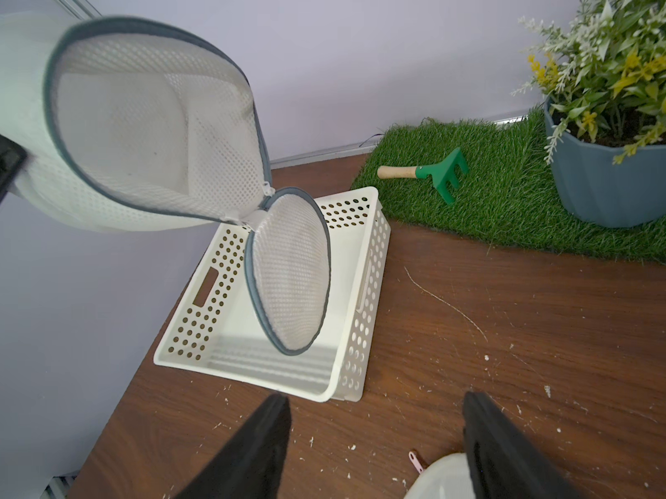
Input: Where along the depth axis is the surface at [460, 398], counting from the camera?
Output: Approximately 27.9 centimetres.
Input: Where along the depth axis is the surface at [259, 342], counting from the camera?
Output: Approximately 47.4 centimetres.
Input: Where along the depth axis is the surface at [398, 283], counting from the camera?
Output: Approximately 38.8 centimetres.
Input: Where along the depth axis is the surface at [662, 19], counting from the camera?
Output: Approximately 15.7 centimetres.
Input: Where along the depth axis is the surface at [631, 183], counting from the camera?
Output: Approximately 20.2 centimetres.
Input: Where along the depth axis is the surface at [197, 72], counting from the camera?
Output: Approximately 22.0 centimetres.
